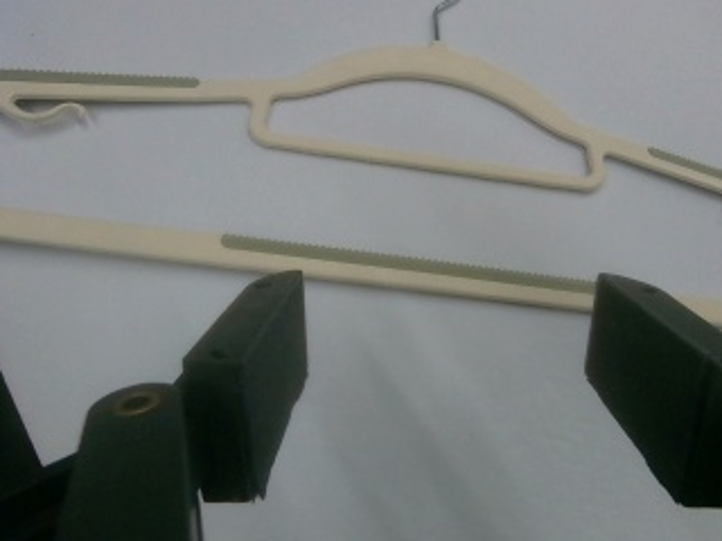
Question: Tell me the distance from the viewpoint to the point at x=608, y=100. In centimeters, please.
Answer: approximately 23.3 cm

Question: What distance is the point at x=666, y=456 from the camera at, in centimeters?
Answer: approximately 7.4 cm

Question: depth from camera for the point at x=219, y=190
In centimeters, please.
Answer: approximately 19.2 cm

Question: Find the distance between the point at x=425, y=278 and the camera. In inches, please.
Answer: approximately 7.0 in

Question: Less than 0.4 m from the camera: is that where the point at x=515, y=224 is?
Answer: yes

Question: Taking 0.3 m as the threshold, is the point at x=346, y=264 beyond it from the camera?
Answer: no

